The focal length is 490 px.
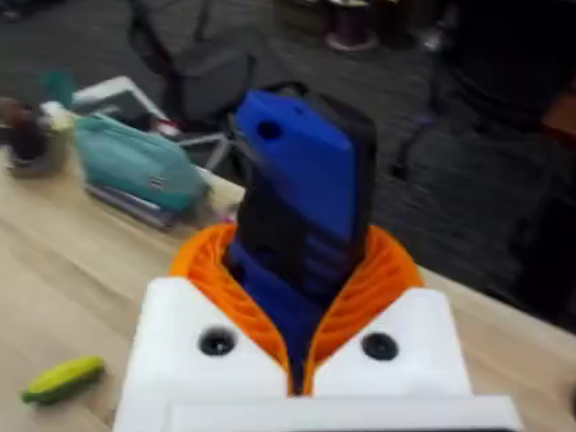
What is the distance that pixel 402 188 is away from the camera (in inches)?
84.11

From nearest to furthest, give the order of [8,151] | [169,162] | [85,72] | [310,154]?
[310,154], [169,162], [8,151], [85,72]

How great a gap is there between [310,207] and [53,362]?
1.967 feet

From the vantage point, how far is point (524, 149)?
7.528ft

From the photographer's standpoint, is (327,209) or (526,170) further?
(526,170)

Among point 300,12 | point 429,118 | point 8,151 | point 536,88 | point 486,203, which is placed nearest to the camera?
point 8,151

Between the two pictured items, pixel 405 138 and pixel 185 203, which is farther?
pixel 405 138

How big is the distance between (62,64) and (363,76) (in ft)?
5.92

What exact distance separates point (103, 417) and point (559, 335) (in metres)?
0.59

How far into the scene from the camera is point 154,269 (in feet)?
2.46

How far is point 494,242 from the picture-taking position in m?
1.89

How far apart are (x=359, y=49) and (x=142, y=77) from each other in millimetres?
1343

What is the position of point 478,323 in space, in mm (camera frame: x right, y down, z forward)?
(257, 145, 670)

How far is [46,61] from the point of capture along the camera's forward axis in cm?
297.9

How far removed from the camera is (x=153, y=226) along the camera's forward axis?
0.81m

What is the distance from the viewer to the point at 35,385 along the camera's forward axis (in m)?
0.57

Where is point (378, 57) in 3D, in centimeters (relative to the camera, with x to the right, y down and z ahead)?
(55.3, -97.3, 302.2)

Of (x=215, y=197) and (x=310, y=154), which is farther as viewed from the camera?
(x=215, y=197)

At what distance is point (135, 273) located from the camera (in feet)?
2.45

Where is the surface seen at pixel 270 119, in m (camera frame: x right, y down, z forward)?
(-0.006, -0.033, 0.167)

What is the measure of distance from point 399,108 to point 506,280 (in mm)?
1168

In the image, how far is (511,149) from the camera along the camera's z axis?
2.30 metres

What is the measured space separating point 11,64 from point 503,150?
283.7 centimetres
